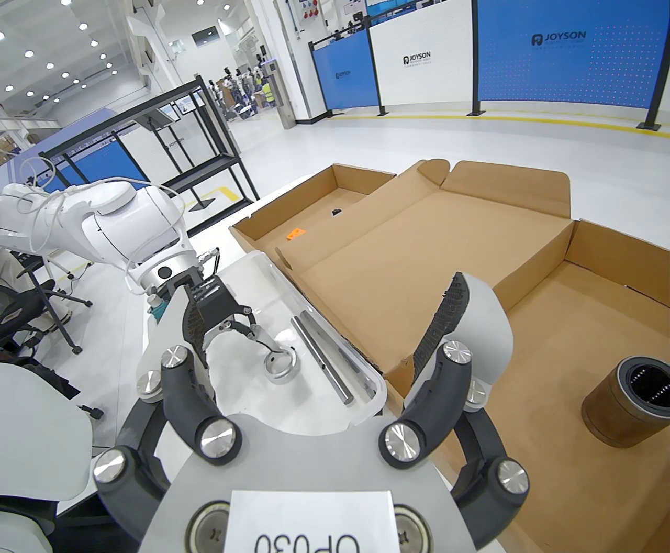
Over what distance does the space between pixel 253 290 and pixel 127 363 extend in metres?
1.499

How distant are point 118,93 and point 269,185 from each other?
168.90 inches

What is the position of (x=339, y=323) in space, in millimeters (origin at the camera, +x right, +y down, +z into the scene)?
(19, 59, 294)

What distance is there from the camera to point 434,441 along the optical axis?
0.200ft

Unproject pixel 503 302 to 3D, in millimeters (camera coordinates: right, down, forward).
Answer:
(217, 34, 290)

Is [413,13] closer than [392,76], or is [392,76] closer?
[413,13]

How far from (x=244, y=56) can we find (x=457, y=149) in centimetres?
477.8

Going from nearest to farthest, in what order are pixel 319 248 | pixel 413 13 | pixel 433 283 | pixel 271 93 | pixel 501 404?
pixel 501 404, pixel 433 283, pixel 319 248, pixel 413 13, pixel 271 93

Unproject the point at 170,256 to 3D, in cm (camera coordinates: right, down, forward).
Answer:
(-18.3, -2.0, 30.3)

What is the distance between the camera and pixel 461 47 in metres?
2.240

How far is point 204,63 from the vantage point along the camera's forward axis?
4452 millimetres

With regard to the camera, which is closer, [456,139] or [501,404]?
[501,404]

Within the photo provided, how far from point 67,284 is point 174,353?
3627 millimetres

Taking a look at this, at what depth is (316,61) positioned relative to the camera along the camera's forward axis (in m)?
3.736

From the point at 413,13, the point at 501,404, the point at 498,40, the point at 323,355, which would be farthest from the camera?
the point at 413,13

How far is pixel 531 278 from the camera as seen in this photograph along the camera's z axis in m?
0.298

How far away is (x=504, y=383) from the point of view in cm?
25.4

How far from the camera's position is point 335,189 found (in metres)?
0.689

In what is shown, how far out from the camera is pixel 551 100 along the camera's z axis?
75.62 inches

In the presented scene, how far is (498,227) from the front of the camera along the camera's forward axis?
1.085 feet

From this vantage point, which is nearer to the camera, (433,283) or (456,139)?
(433,283)

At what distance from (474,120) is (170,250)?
118.73 inches

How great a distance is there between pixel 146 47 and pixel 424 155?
533.5 centimetres
